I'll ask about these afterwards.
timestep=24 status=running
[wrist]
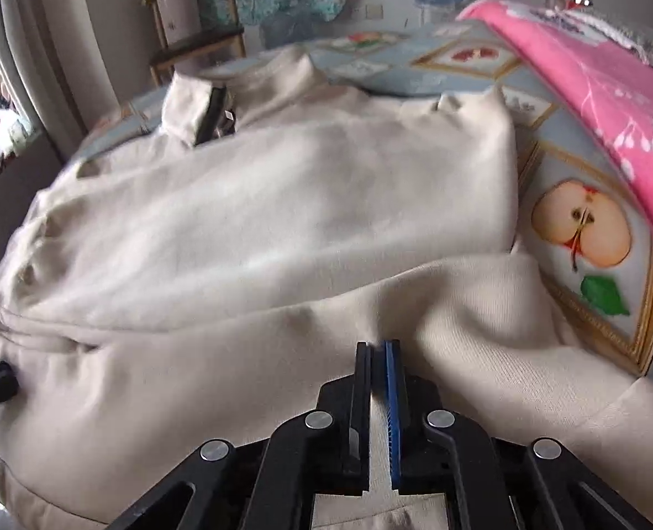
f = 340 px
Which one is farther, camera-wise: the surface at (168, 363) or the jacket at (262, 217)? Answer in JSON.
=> {"result": "jacket at (262, 217)"}
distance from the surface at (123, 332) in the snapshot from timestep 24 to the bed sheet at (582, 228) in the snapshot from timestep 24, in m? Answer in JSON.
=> {"result_m": 0.255}
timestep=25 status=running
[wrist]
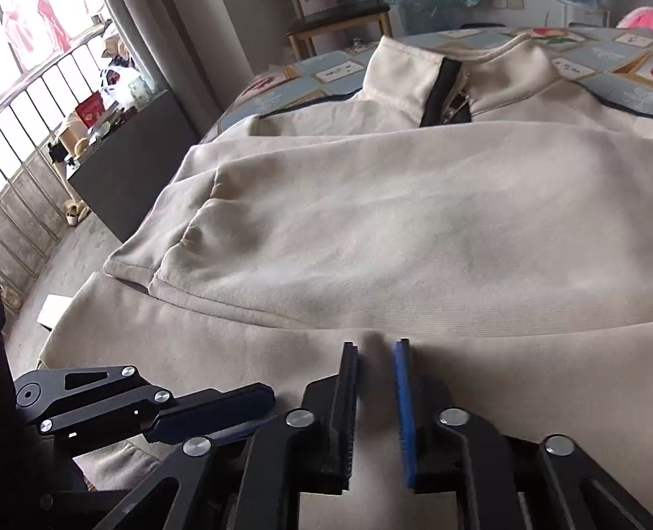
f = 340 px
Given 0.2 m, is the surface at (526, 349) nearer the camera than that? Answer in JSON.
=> {"result": true}
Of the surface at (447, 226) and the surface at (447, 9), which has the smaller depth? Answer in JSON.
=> {"result": "surface at (447, 226)"}
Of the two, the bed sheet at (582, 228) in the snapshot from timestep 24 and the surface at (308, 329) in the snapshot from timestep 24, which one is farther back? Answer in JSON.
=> {"result": "bed sheet at (582, 228) in the snapshot from timestep 24"}
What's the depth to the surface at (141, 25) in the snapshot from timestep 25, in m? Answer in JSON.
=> {"result_m": 1.010}
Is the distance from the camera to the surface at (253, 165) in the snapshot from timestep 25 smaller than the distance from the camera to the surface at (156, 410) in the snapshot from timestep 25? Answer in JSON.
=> {"result": false}
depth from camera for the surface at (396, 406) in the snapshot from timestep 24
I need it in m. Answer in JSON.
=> {"result_m": 0.082}
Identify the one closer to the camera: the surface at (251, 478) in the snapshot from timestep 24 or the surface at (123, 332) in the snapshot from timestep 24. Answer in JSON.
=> {"result": "surface at (251, 478) in the snapshot from timestep 24"}
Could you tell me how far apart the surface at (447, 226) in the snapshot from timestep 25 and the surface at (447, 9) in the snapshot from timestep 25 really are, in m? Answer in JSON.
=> {"result_m": 1.703}
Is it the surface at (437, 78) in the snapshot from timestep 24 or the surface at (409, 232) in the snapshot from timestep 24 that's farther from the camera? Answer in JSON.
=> {"result": "surface at (437, 78) in the snapshot from timestep 24"}
